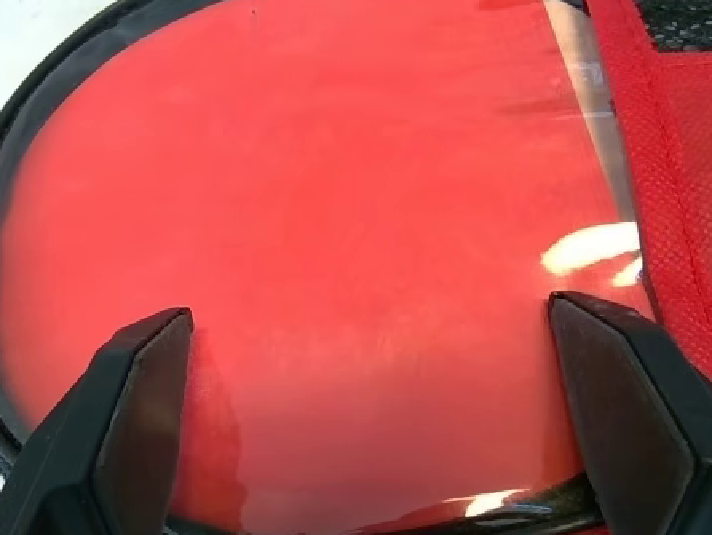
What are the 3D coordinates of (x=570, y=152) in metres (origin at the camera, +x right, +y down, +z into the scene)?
(0.048, -0.025, 0.144)

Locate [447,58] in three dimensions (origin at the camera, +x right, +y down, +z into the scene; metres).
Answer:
(0.023, -0.053, 0.165)

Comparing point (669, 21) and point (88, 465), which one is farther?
point (669, 21)

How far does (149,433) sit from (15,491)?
0.026 metres

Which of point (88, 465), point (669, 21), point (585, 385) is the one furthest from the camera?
point (669, 21)

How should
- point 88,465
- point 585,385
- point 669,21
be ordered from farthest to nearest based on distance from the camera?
point 669,21 → point 585,385 → point 88,465

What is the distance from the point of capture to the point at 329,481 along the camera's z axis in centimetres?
12.3

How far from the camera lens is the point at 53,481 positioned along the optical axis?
0.238ft

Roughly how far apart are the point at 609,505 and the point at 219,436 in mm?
74

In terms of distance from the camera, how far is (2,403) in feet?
0.447

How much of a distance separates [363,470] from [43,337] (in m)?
0.082

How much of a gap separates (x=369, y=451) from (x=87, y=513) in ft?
0.201

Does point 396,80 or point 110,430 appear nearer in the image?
point 110,430

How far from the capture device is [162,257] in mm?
152

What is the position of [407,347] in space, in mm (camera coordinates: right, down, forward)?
(11, 17, 132)

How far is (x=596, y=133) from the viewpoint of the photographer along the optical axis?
146 mm

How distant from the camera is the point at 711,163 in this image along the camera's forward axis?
0.137m

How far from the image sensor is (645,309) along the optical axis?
127 millimetres

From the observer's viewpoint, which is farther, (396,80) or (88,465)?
(396,80)

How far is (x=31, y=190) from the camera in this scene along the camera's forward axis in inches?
6.67

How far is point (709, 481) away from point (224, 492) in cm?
8.5

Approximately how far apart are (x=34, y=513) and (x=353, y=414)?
0.070m

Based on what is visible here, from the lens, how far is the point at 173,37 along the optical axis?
0.187m
